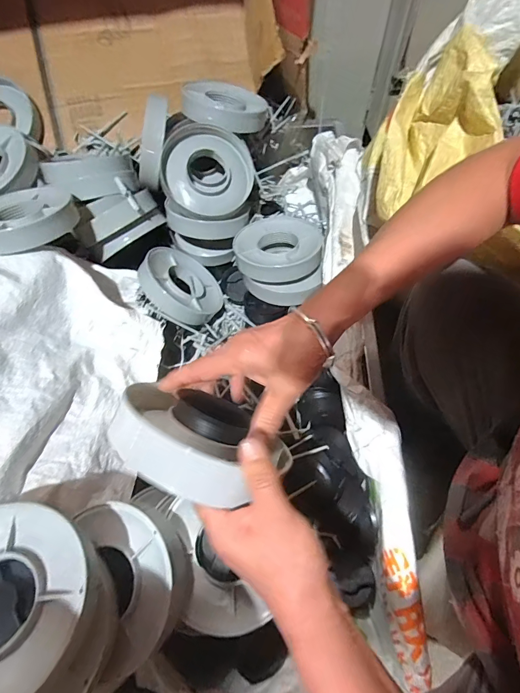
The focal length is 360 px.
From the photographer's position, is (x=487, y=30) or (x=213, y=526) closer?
(x=213, y=526)

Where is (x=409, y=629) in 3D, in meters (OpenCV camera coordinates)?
(0.172, 0.325, 0.417)

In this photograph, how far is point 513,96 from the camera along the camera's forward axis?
0.71 m

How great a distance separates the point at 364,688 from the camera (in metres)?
0.21

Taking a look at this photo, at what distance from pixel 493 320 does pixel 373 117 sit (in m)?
0.71

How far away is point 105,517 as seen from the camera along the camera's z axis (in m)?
0.39

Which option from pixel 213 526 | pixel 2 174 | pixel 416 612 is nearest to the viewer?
pixel 213 526

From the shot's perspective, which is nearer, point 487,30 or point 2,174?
point 487,30

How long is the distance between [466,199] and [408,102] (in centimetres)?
36.0

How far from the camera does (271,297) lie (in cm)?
63.1

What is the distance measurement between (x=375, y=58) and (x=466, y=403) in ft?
2.44

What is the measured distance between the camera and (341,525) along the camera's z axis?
1.630 ft

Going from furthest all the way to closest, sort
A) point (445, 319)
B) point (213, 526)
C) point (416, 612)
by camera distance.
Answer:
point (416, 612)
point (445, 319)
point (213, 526)

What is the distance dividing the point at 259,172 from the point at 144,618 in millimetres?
798

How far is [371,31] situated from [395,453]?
31.06 inches

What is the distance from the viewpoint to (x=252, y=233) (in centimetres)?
66.4

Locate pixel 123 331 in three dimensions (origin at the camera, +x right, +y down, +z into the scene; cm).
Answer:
(-20.9, -2.3, 55.8)

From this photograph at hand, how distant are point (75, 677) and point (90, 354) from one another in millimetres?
370

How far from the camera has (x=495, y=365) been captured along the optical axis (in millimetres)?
367

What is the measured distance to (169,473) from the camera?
0.25 meters

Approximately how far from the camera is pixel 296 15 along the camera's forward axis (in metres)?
0.62

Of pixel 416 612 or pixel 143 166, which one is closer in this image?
pixel 416 612

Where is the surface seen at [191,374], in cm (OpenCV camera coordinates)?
(-5.7, 2.3, 30.3)
